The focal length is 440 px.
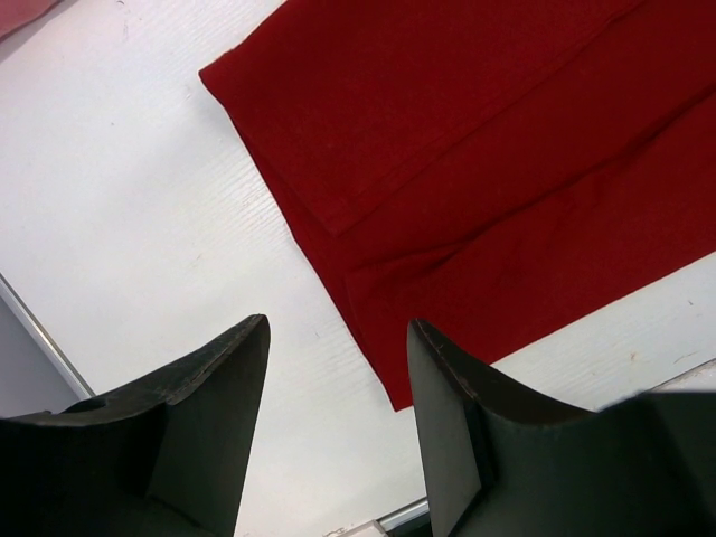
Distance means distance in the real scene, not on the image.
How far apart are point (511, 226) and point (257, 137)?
168 millimetres

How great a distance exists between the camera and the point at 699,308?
0.271 meters

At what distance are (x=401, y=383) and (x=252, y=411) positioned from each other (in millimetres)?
172

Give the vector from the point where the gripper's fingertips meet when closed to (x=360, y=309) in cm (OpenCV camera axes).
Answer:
(1.1, 0.5, 14.1)

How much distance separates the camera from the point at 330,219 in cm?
28.2

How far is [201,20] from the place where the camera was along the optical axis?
26.8 centimetres

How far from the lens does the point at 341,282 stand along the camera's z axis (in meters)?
0.292

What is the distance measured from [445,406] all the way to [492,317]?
0.200 m

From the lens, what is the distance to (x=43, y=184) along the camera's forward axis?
305mm

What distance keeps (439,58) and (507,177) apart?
0.080 meters

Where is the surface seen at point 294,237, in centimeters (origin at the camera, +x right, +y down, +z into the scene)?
(-3.9, -2.5, 29.1)

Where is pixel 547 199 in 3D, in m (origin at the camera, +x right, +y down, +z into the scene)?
(0.118, -0.046, 0.264)

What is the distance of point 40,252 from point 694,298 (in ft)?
1.465

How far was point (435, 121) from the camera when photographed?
0.260 metres

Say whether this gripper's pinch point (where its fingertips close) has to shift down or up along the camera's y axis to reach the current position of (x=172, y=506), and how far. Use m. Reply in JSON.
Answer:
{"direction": "down", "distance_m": 0.023}

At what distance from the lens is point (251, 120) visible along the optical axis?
0.892 feet

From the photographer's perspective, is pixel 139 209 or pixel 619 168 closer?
pixel 619 168

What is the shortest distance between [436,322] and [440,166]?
9.9 cm

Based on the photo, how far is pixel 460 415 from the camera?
8.2cm

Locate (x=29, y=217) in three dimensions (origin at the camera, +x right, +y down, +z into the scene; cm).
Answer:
(-23.4, -4.2, 31.2)

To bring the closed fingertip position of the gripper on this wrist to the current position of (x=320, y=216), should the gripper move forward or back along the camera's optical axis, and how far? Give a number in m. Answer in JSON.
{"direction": "forward", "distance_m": 0.134}

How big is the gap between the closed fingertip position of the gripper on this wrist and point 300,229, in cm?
15.0

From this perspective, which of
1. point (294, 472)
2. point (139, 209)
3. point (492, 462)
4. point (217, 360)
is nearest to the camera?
point (492, 462)

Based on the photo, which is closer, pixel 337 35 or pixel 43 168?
pixel 337 35

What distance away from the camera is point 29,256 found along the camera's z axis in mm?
319

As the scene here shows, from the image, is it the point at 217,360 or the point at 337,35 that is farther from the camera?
the point at 337,35

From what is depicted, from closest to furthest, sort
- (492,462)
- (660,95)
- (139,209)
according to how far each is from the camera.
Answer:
(492,462), (660,95), (139,209)
